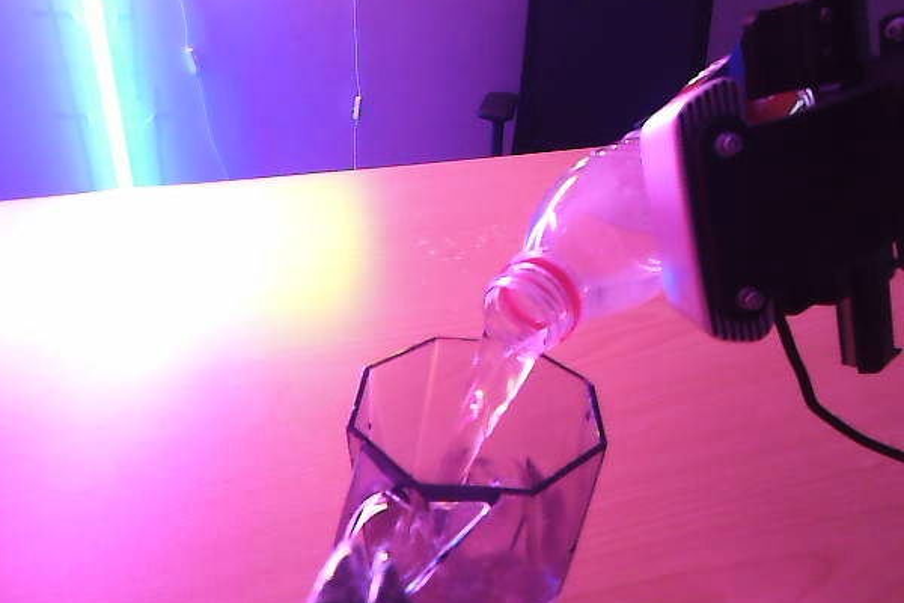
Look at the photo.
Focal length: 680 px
Operator: Is the gripper's aim off the bottle by no more than 50mm?
Robot: No
Operator: how far in front of the tool tip is the bottle, along the approach
[millimeters]
Robot: 151mm
